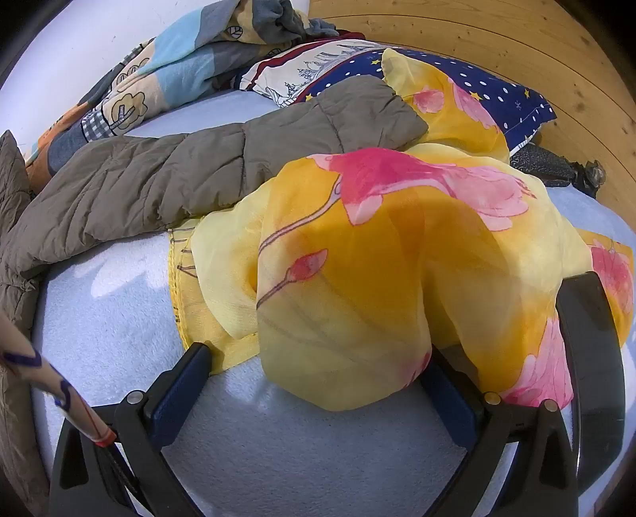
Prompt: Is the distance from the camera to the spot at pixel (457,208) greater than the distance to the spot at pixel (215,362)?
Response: nope

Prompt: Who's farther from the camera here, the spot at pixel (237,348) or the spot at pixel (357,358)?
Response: the spot at pixel (237,348)

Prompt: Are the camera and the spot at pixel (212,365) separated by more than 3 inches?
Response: yep

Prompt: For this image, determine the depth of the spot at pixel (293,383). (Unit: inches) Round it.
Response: 3 inches

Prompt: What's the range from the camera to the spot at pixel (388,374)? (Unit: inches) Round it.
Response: 3 inches

